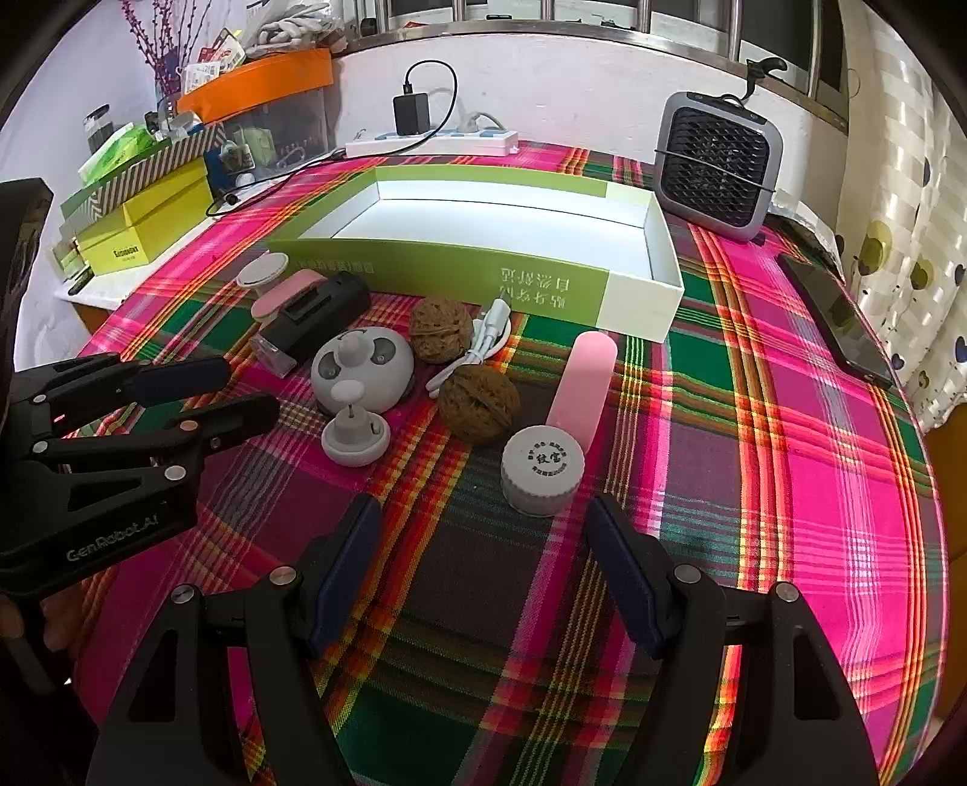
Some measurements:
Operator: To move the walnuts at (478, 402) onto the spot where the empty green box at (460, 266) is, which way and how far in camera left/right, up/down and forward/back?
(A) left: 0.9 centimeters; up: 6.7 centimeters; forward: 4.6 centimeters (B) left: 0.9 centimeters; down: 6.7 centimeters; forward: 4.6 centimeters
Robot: A
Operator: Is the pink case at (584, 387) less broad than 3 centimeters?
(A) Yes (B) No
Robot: A
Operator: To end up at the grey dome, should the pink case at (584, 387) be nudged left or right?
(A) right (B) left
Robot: B
